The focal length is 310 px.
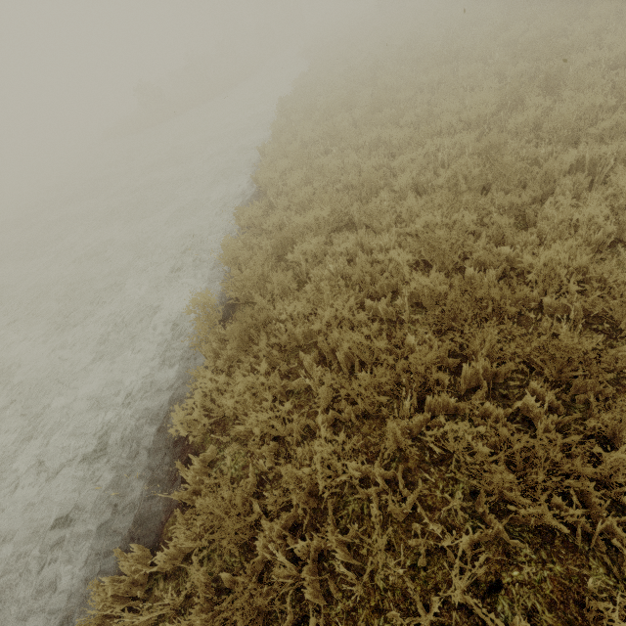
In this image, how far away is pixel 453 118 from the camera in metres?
6.93

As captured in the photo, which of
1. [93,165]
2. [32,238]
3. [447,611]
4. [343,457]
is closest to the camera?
[447,611]

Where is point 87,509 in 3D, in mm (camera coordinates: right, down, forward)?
(-2857, 2485, 3967)

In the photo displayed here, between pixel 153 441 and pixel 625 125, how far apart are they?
8.52m

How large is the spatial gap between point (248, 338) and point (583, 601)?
4.12m

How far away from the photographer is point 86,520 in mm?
3859

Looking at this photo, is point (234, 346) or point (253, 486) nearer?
point (253, 486)

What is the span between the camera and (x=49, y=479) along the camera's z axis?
4.49 m

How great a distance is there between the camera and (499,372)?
3.12 m

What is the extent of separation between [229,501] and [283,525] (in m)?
0.62

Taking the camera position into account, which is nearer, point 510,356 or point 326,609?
point 326,609

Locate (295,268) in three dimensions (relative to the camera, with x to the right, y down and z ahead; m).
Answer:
(-0.32, -0.83, 5.85)

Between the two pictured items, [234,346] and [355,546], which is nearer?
[355,546]

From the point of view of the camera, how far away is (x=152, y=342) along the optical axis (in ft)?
19.5

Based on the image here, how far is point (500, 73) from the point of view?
843 centimetres

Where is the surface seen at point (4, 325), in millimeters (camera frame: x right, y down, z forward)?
(-8542, 338, 8664)

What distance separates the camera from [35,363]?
679cm

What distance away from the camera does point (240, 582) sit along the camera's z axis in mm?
2543

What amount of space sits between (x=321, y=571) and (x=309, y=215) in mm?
5024

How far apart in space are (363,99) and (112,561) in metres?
12.6

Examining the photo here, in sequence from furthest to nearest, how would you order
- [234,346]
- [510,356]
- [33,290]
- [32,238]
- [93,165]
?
[93,165] > [32,238] > [33,290] > [234,346] > [510,356]

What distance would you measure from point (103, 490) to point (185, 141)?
19460 mm
